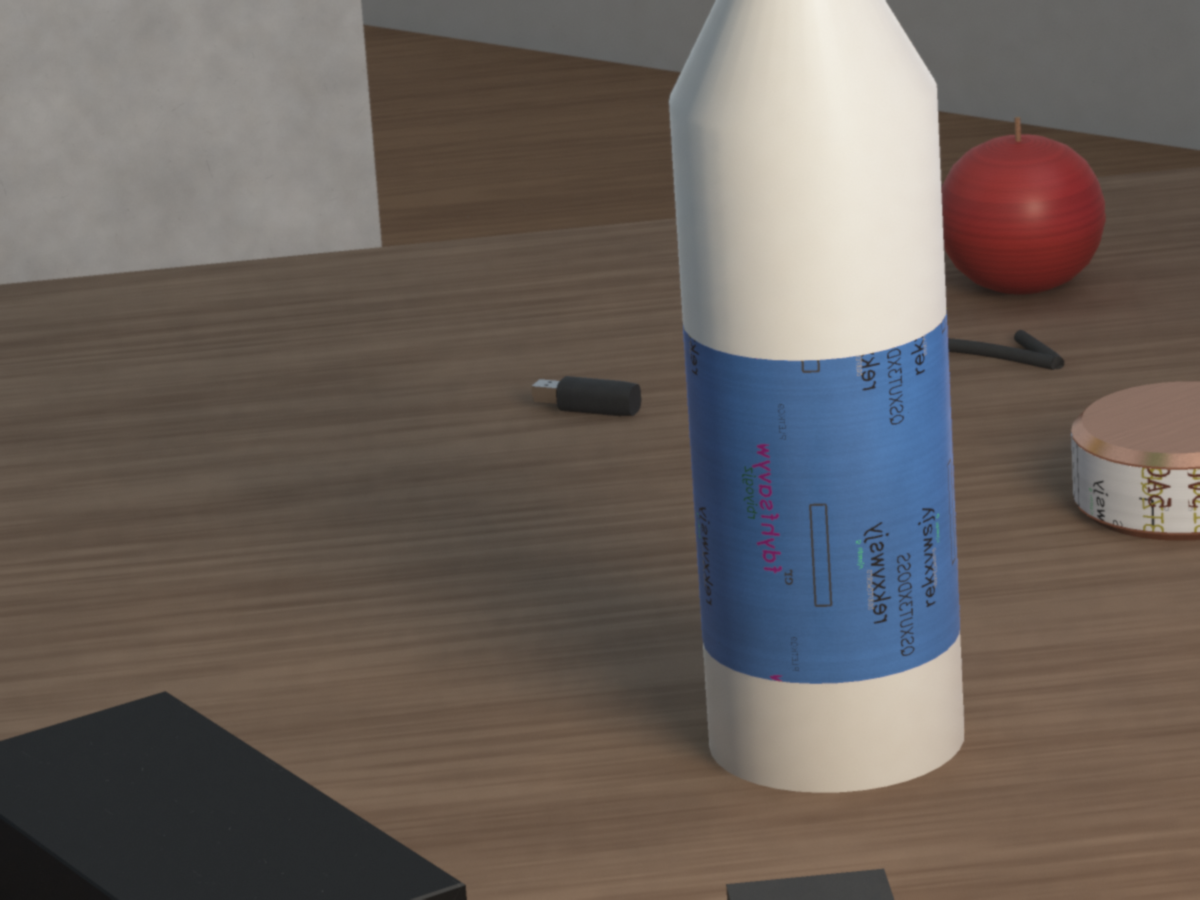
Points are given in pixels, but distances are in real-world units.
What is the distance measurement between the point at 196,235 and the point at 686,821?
5.624 ft

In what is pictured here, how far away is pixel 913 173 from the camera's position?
1.659 meters

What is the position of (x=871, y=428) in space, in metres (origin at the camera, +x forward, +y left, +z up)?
(1.677, -0.089, 0.007)

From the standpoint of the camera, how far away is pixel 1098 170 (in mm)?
4955

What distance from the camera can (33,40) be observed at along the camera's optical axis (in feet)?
10.877

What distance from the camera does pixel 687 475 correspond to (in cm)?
200.5

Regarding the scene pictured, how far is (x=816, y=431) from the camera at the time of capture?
1.674 metres

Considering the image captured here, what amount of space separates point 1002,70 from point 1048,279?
2.972m

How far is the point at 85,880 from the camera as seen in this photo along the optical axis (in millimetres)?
1585

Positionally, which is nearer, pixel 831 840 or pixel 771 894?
pixel 771 894

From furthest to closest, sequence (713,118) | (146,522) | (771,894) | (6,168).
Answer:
1. (6,168)
2. (146,522)
3. (713,118)
4. (771,894)

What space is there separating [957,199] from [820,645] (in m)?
0.491

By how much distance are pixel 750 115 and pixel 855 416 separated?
0.107 m

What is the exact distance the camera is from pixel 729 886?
60.91 inches

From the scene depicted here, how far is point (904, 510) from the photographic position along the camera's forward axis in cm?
169.3

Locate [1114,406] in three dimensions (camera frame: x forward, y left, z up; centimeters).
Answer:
(194.7, -19.6, 1.7)
